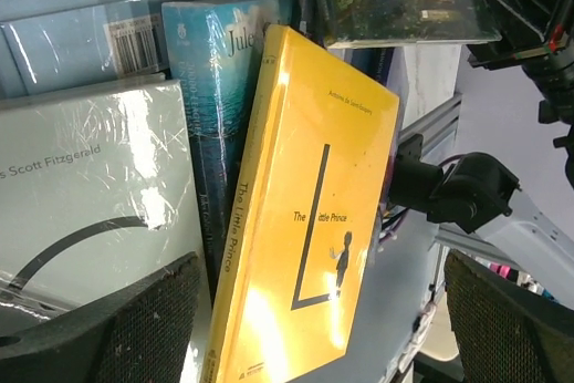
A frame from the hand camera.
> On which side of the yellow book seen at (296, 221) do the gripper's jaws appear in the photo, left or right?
right
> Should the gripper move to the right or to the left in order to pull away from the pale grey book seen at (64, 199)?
right
